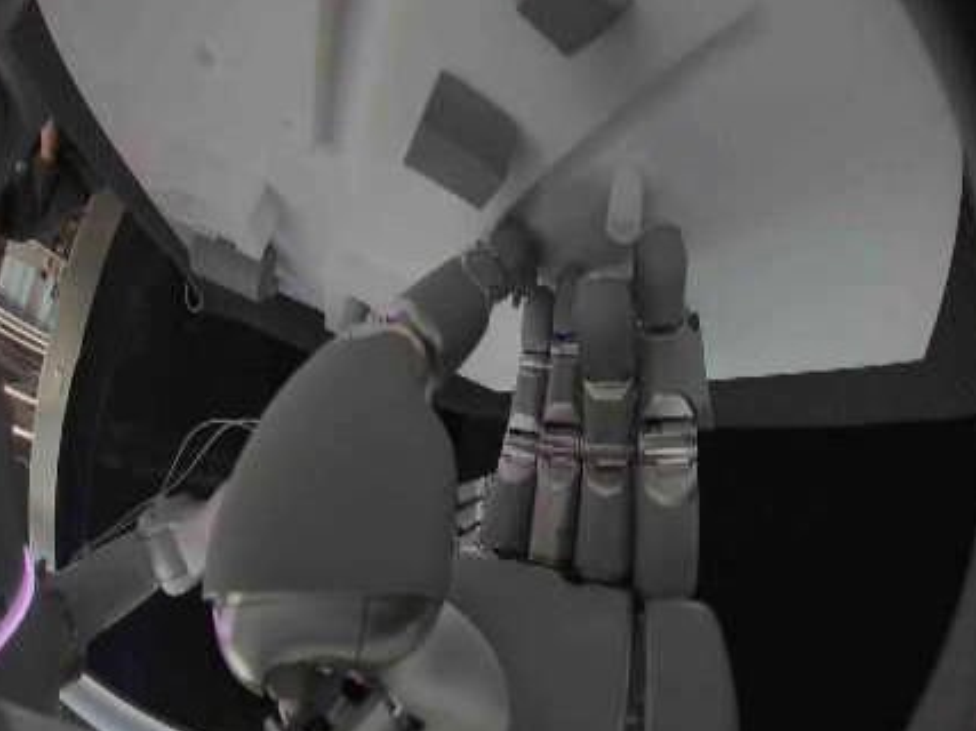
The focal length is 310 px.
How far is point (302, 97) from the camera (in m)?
0.068
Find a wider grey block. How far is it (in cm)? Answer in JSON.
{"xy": [462, 142], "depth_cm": 5.6}
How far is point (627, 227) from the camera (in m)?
0.068
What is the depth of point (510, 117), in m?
0.063
